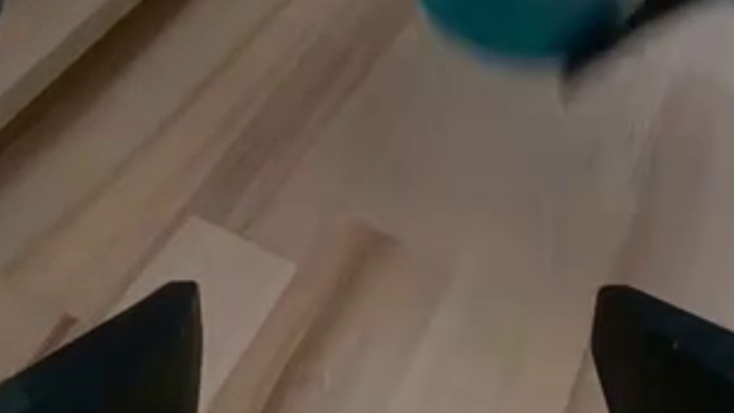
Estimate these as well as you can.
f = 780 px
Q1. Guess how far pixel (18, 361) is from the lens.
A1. Approx. 0.232 meters.

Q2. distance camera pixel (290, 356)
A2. Approx. 0.244 meters.

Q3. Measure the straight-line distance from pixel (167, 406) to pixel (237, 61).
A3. Approx. 0.245 meters.

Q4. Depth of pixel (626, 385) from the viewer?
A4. Approx. 0.098 meters.

